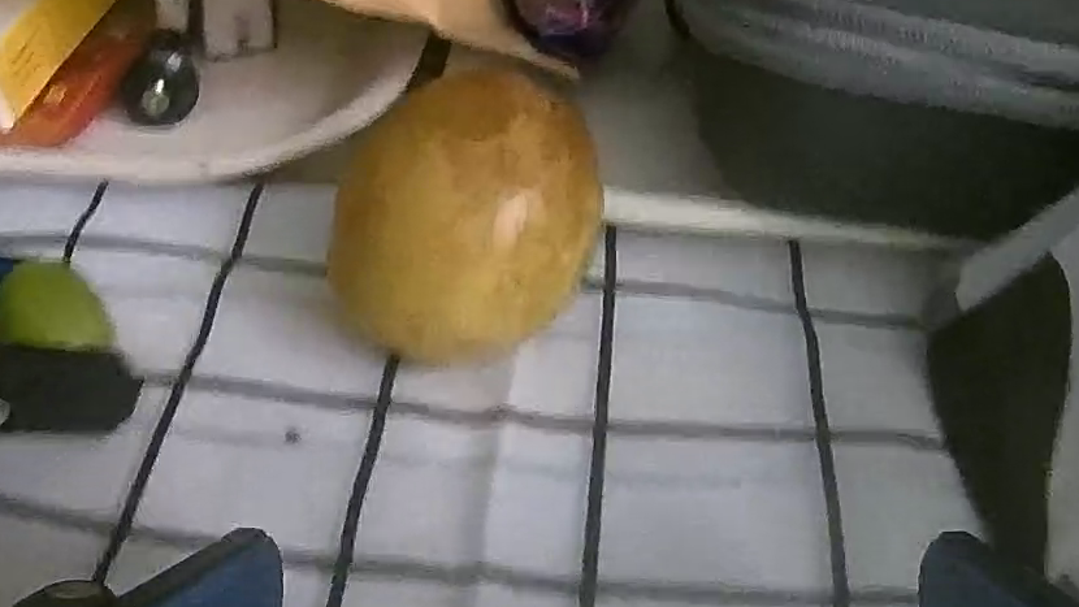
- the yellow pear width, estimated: 0.053 m.
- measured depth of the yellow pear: 0.184 m.
